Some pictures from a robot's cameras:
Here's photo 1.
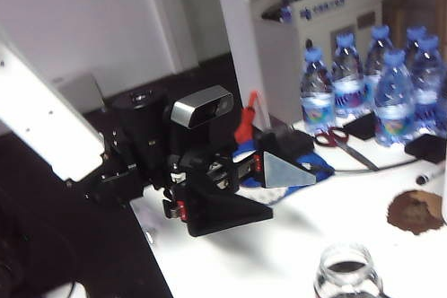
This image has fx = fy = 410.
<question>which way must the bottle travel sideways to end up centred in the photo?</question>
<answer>left</answer>
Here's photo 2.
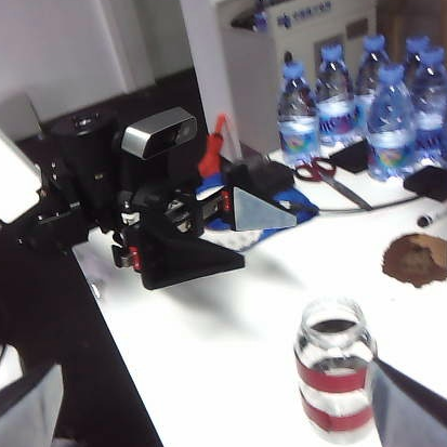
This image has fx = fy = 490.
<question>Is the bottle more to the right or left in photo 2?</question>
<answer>right</answer>
